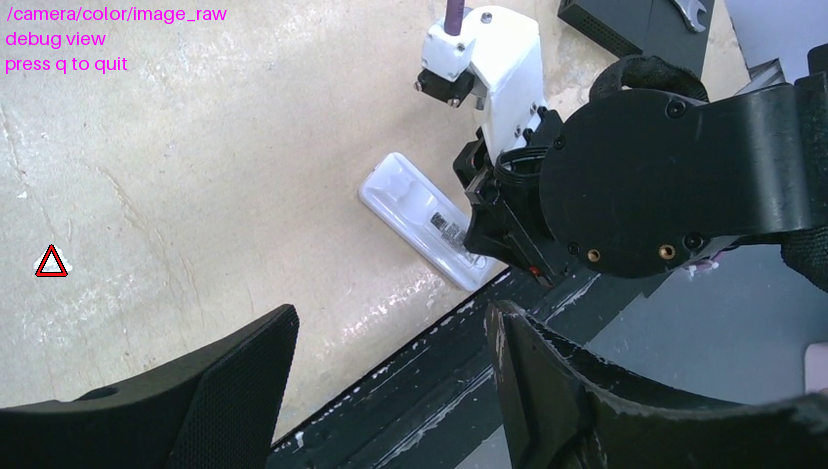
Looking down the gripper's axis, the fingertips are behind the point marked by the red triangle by 0.077 m.
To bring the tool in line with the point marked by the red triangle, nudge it left.
